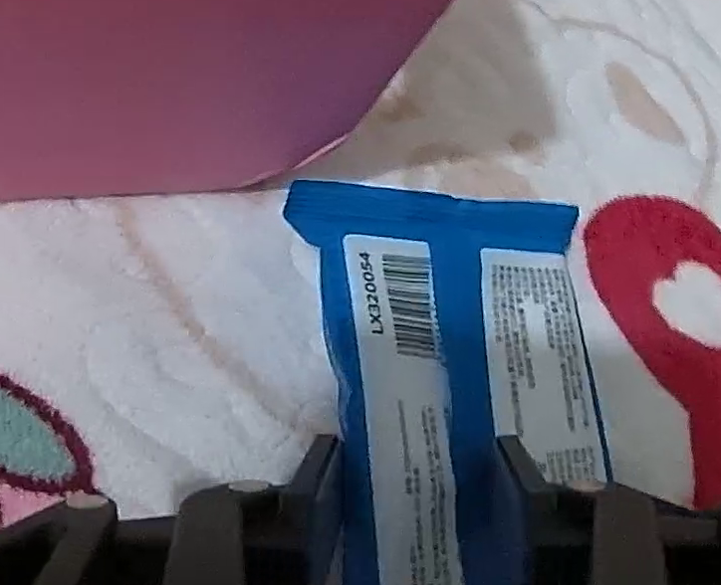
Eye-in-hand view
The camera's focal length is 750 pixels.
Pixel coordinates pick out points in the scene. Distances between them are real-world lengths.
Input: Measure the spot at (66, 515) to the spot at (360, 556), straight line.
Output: 7.0 cm
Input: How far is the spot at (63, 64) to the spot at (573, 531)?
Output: 11.5 cm
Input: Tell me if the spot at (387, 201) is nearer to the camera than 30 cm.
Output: yes
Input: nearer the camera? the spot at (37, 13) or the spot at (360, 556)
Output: the spot at (37, 13)
